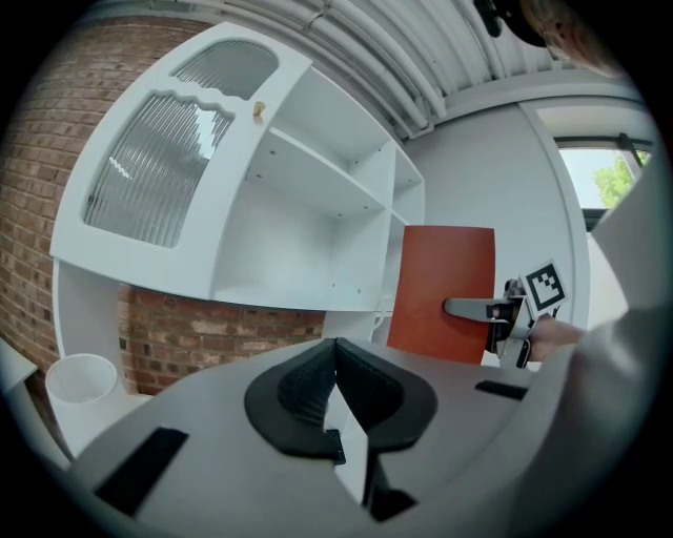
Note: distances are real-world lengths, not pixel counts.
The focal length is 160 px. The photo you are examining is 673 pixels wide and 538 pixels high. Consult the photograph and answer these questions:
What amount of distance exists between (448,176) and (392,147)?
667 millimetres

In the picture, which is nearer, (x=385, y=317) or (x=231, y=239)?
(x=231, y=239)

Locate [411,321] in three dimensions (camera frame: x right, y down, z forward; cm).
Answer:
(13.5, 9.7, 25.9)

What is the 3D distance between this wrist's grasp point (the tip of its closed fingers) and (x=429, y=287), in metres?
0.213

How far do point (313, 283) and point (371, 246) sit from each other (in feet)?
0.836

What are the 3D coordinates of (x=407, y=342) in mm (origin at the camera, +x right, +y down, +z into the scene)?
(127, 135, 253)

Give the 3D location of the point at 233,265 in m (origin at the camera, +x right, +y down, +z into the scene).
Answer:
(-0.298, -0.004, 0.419)

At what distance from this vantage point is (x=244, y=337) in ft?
1.602

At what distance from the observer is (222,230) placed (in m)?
0.197

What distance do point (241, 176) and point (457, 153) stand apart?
1338 millimetres

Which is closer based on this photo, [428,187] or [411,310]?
[411,310]

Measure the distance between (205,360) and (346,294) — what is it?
540 mm

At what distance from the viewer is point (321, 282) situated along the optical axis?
61.2cm

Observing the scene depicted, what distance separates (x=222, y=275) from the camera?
1.307 feet

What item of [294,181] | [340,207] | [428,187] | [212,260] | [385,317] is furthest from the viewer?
[428,187]

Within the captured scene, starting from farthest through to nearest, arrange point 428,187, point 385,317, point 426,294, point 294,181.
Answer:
1. point 428,187
2. point 385,317
3. point 294,181
4. point 426,294

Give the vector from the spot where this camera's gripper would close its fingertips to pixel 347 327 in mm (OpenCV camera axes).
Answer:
(32, 152, 404)

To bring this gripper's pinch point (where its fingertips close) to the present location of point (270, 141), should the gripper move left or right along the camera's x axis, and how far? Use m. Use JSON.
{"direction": "left", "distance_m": 0.141}

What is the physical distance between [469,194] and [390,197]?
2.345 feet

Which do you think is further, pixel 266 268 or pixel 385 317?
pixel 385 317

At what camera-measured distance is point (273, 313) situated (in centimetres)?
55.6

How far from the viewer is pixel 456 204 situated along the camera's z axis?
0.807 metres

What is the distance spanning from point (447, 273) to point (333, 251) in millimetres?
432

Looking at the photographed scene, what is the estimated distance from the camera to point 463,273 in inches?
8.89

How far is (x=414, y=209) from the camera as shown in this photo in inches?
27.19

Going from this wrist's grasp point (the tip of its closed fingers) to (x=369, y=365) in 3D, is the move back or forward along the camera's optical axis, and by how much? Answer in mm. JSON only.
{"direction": "back", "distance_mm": 36}

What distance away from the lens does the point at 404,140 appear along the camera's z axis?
1168 mm
